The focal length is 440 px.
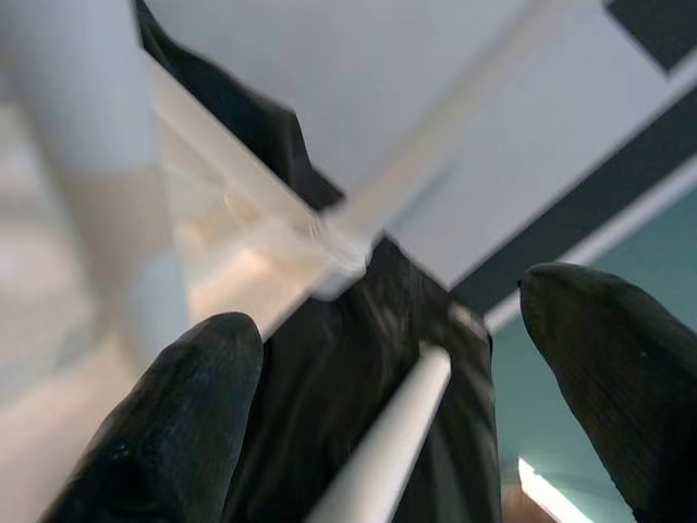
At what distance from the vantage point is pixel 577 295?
83 millimetres

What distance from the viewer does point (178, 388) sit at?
67 millimetres

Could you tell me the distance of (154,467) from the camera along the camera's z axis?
5.8 centimetres

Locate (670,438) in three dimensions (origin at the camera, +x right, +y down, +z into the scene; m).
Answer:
(0.045, 0.025, 0.061)

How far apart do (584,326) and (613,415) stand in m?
0.01

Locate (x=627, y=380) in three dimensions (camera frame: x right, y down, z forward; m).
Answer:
(0.042, 0.019, 0.066)

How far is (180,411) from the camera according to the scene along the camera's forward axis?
0.06 metres

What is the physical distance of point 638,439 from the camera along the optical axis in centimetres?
6.4

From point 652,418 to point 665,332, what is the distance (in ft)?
0.04

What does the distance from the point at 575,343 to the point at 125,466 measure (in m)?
0.07

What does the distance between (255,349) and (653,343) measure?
74 millimetres

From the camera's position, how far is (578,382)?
0.08 m

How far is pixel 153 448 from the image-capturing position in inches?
2.32

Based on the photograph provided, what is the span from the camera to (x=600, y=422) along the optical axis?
73 millimetres

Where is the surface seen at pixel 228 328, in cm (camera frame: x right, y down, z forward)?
(-2.4, 1.4, 8.8)

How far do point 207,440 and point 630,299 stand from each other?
0.07 metres

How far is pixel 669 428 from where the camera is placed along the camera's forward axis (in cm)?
6.1
